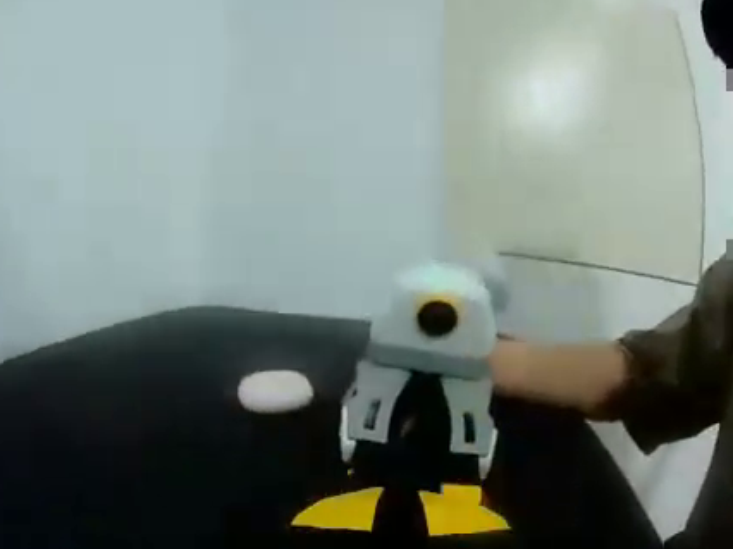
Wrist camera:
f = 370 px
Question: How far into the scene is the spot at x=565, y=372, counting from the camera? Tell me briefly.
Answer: The spot at x=565, y=372 is at a depth of 0.296m.

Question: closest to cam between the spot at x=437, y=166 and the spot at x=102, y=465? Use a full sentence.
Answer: Between the spot at x=437, y=166 and the spot at x=102, y=465, the one closer to the camera is the spot at x=102, y=465.

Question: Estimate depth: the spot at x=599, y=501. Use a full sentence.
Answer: In this image, the depth of the spot at x=599, y=501 is roughly 0.157m.

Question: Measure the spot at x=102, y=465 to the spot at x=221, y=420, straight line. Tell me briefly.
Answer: Straight-line distance, the spot at x=102, y=465 to the spot at x=221, y=420: 0.108m.

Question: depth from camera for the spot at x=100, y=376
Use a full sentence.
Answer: Relative to the camera, the spot at x=100, y=376 sits at a depth of 0.312m.

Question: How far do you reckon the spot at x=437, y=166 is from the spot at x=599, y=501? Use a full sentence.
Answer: The distance separating the spot at x=437, y=166 and the spot at x=599, y=501 is roughly 0.591m.

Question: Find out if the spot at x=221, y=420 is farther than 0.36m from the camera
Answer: No

